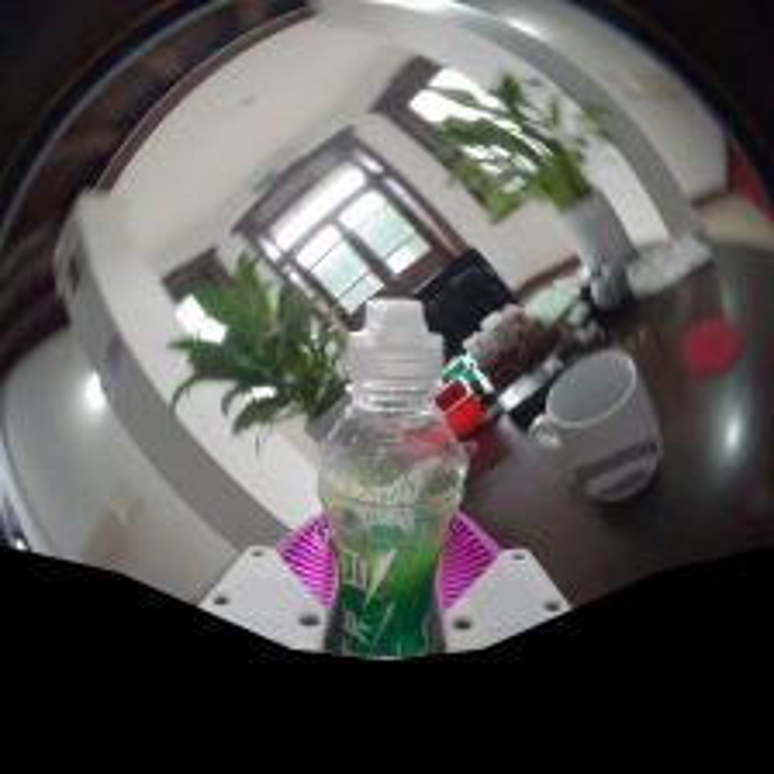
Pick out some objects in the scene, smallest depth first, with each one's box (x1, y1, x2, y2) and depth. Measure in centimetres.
white mug: [529, 349, 663, 501]; 17.1 cm
white plant pot: [556, 194, 636, 273]; 45.0 cm
green potted plant: [169, 256, 346, 435]; 47.4 cm
black monitor: [415, 249, 518, 363]; 94.0 cm

